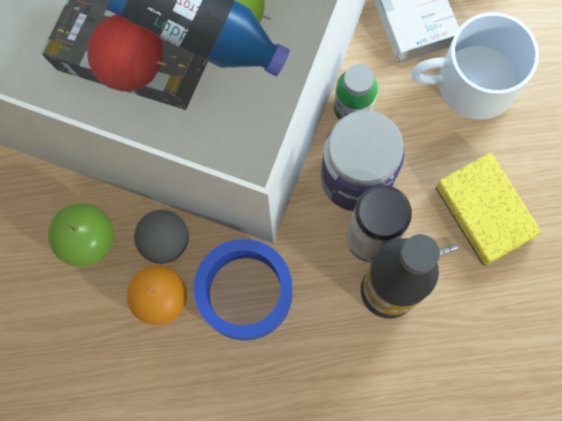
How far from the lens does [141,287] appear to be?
846 mm

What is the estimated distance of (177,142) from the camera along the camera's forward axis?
3.063 ft

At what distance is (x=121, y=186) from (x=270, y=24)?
251mm

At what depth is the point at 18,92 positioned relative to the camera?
0.949 meters

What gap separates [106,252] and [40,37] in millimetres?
273

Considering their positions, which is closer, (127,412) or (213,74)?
(127,412)

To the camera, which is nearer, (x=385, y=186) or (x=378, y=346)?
(x=385, y=186)

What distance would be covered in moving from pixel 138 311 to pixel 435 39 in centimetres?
43.4

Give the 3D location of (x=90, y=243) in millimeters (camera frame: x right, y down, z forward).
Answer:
(-192, 33, 855)

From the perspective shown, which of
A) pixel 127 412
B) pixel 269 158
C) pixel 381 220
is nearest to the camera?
pixel 381 220

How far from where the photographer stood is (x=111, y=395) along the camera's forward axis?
0.877m

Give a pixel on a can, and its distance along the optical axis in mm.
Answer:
(378, 221), 777 mm

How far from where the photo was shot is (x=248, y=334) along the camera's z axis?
841 mm

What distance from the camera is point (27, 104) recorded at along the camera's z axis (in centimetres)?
71.6

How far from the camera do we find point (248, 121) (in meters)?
0.938

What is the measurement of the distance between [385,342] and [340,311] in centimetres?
5.6

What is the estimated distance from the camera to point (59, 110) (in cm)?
94.4

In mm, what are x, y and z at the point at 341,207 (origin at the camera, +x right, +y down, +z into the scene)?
(65, -3, 910)
